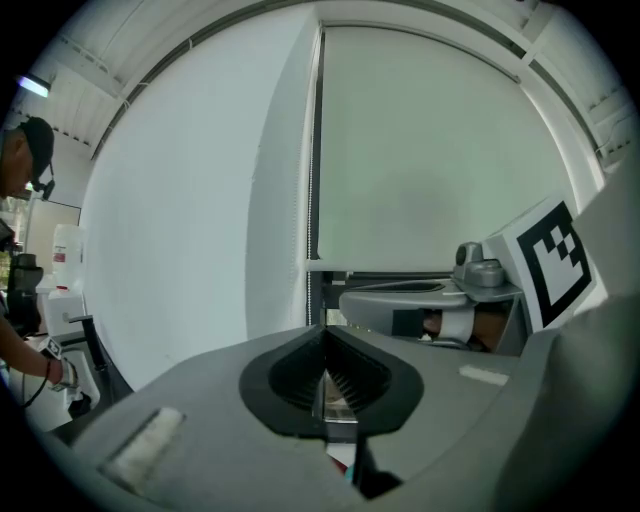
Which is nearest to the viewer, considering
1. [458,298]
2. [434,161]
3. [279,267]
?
[458,298]

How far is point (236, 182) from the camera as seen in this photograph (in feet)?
0.390

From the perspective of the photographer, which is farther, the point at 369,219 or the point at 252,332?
the point at 369,219

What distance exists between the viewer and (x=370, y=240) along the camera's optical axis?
0.276 m

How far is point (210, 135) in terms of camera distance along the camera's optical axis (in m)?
0.126

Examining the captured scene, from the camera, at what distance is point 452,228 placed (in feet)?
0.836

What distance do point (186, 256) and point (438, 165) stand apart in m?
0.474

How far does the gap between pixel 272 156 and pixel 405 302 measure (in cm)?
18.5

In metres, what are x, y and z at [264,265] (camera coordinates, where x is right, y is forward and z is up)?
(-0.056, 0.145, -0.011)

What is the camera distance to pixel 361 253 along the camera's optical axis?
27.6cm

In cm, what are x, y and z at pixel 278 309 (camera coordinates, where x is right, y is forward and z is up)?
(-5.2, 17.6, -6.9)

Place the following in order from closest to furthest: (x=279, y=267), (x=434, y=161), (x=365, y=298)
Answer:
(x=365, y=298)
(x=279, y=267)
(x=434, y=161)

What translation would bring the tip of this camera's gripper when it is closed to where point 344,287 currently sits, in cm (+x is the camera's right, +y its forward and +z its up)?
(5.0, 25.3, -2.9)

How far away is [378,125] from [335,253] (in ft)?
1.077

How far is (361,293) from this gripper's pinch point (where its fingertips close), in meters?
0.035

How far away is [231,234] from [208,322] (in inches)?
3.51

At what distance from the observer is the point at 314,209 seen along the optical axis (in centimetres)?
29.5

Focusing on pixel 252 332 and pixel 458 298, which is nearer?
pixel 458 298

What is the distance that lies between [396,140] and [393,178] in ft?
0.355

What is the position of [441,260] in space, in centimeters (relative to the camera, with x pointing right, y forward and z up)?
(24.2, 25.5, -1.3)

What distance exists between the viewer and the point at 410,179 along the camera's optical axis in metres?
0.271

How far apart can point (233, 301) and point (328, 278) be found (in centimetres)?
26.8

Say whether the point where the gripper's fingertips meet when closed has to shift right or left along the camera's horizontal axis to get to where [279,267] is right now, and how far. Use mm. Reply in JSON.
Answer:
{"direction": "left", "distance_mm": 58}

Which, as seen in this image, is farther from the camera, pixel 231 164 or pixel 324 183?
pixel 324 183

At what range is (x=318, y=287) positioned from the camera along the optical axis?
0.338 meters

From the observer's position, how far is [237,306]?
0.115 meters

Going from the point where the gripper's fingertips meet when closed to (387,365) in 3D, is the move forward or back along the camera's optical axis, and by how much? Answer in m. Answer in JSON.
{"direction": "back", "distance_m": 0.054}
